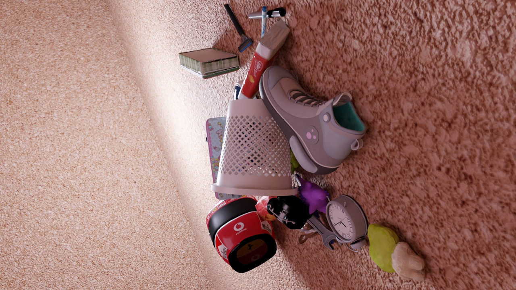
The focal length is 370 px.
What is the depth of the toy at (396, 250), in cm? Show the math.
Opposite edges: (367, 228), (423, 280)
Actual span parallel to the image plane ≈ 13.3 cm
Span in the image = √((423 − 367)² + (280 − 228)²) = 76 px
Distance = focal length × actual span / span in the image = 370 × 13.3 / 76 = 64.8 cm
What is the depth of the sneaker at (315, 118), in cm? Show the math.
Opposite edges: (271, 65), (332, 172)
Actual span parallel to the image plane ≈ 22.9 cm
Span in the image = √((332 − 271)² + (172 − 65)²) = 123 px
Distance = focal length × actual span / span in the image = 370 × 22.9 / 123 = 68.9 cm
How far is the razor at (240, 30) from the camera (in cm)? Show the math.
Opposite edges: (227, 3), (242, 51)
Actual span parallel to the image plane ≈ 12.6 cm
Span in the image = √((242 − 227)² + (51 − 3)²) = 50 px
Distance = focal length × actual span / span in the image = 370 × 12.6 / 50 = 93.2 cm
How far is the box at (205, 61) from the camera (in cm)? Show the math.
Opposite edges: (181, 67), (238, 57)
Actual span parallel to the image plane ≈ 16.5 cm
Span in the image = √((238 − 181)² + (67 − 57)²) = 58 px
Distance = focal length × actual span / span in the image = 370 × 16.5 / 58 = 105.3 cm
